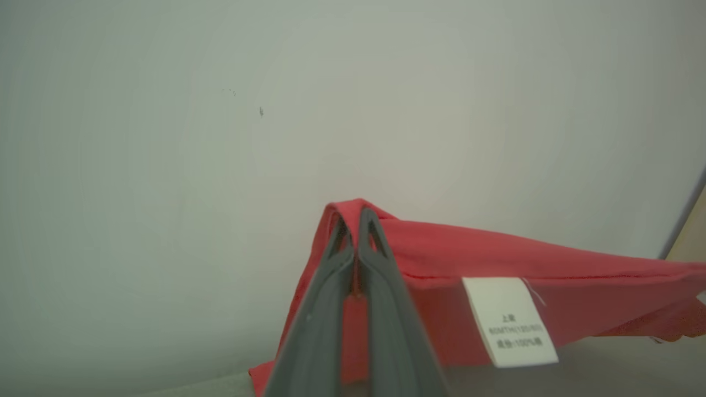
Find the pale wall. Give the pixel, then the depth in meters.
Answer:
[220, 111], 0.289 meters

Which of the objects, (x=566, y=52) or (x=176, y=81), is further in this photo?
(x=566, y=52)

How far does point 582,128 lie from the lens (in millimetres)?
529

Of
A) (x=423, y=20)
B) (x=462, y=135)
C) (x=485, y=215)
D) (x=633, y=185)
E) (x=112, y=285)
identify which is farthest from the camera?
(x=633, y=185)

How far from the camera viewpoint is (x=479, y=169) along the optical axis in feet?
1.500

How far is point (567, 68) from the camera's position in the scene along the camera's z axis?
46.0 cm

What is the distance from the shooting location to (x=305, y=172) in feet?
1.137

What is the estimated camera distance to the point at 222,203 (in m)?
0.321

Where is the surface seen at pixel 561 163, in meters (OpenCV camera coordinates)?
(0.430, -0.100, 0.538)

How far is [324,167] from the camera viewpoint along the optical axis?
1.159 feet

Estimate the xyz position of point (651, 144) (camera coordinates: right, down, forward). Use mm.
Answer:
(760, -174, 638)

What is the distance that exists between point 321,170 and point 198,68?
0.173 m

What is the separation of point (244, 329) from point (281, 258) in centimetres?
12.4

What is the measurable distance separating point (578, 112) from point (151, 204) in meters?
0.731

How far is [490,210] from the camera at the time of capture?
1.646 ft

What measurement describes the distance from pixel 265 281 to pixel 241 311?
5.7cm

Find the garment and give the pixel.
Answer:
(496, 254)

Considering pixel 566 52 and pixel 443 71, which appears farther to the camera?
pixel 566 52

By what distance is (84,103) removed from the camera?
24.2cm

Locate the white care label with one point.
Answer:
(510, 320)
